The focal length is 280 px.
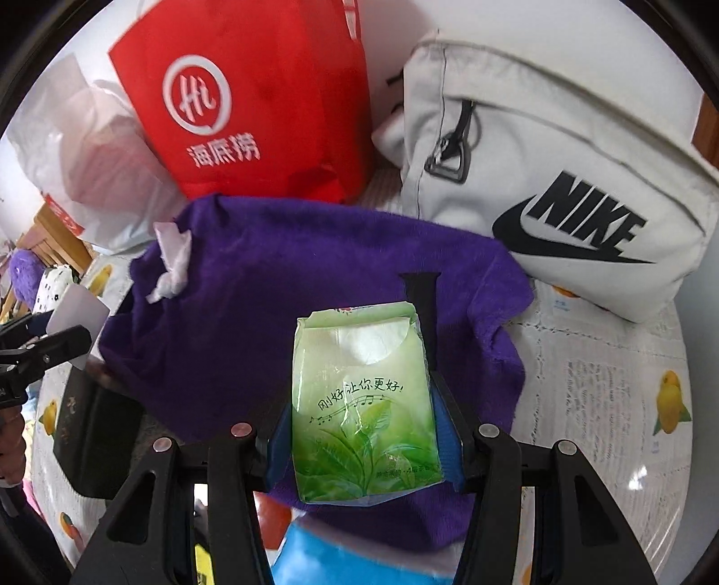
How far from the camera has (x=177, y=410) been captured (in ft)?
0.547

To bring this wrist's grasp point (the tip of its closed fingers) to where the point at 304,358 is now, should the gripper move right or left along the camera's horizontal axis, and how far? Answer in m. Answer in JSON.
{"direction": "left", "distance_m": 0.026}

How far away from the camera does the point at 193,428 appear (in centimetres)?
16.3

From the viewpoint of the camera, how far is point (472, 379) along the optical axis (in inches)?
6.04

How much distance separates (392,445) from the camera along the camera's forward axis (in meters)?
0.092

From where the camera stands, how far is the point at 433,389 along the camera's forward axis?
0.101m

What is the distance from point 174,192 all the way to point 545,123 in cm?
41.3

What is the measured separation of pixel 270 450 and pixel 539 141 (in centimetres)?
21.4

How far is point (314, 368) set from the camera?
0.105 m

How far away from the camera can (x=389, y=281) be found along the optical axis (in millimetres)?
216

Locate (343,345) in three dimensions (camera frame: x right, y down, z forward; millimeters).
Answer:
(-9, 16, 110)

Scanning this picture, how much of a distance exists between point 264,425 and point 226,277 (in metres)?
0.200

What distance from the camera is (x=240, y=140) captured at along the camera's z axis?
7.55 inches

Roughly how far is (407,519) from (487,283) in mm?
154

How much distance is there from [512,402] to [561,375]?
6.7cm

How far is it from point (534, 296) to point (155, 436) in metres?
0.346

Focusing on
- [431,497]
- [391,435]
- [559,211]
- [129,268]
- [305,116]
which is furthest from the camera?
[129,268]

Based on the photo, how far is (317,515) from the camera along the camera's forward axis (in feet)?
0.348

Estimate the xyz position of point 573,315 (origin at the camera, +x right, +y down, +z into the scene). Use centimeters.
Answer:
(17.6, 0.8, 18.6)

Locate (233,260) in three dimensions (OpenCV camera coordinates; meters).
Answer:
(-0.130, -0.045, 0.248)

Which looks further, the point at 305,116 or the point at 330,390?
the point at 305,116

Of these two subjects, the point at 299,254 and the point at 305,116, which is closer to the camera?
the point at 305,116

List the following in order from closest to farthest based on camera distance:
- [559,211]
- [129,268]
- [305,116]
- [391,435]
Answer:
[391,435], [559,211], [305,116], [129,268]

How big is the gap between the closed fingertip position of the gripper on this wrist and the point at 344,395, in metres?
0.031

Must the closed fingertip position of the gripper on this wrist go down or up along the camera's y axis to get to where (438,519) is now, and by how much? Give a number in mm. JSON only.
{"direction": "down", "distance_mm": 72}

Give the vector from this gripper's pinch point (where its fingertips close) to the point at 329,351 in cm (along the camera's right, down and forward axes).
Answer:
(-1.5, -1.8, -2.0)

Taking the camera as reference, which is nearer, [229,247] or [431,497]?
[431,497]
